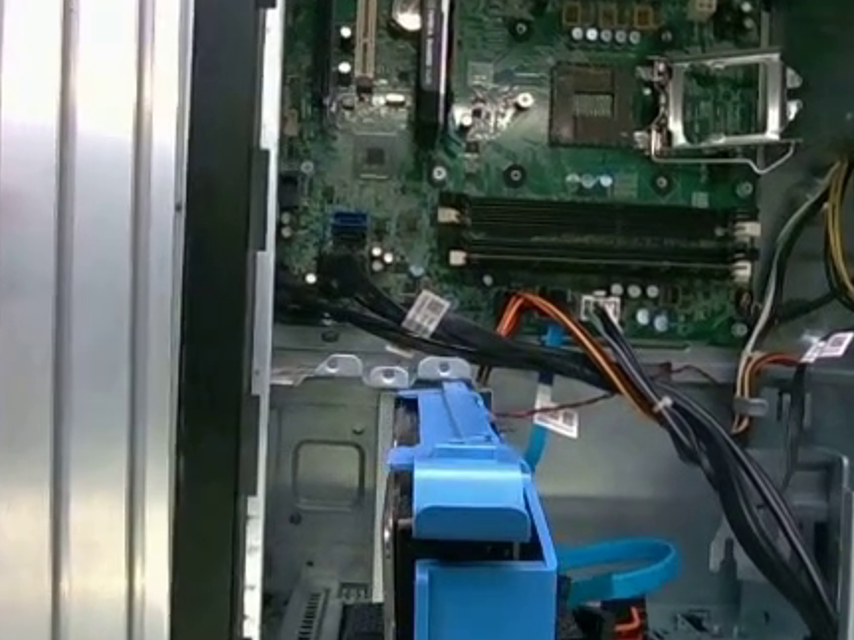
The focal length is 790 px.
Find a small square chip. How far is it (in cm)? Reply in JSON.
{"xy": [591, 100], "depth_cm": 39.8}
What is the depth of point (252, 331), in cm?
24.4
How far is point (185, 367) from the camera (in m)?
0.238
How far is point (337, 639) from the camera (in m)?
0.333
